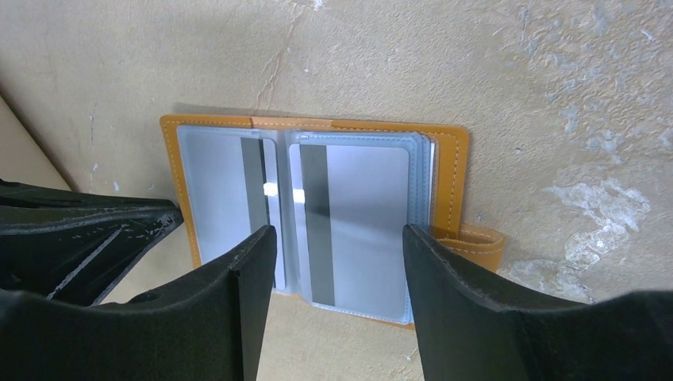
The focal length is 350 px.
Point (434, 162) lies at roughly 14 centimeters from the camera.
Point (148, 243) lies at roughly 20 centimeters from the camera.
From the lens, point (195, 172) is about 18 centimeters away.
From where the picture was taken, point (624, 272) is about 13 centimeters away.
